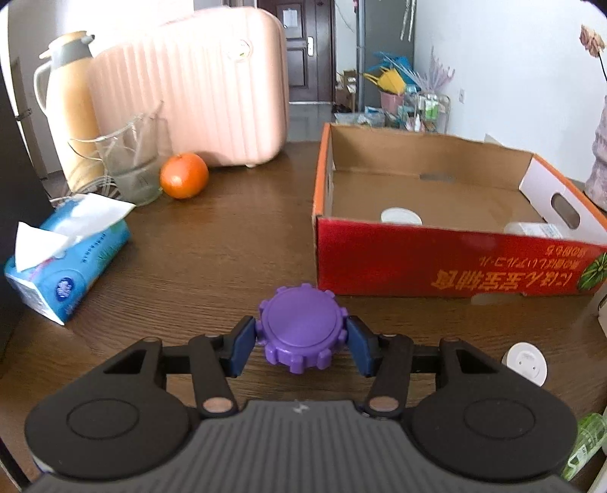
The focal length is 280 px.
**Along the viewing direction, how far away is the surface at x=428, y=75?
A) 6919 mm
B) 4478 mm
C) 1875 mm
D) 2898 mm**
C

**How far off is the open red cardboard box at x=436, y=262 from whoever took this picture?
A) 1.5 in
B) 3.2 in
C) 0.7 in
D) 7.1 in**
D

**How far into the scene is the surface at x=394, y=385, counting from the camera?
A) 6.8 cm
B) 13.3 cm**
A

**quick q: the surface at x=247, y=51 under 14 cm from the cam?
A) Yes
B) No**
B

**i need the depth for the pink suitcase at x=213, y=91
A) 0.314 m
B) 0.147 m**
A

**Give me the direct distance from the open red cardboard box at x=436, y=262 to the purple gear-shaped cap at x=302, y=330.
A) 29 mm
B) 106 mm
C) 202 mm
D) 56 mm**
B

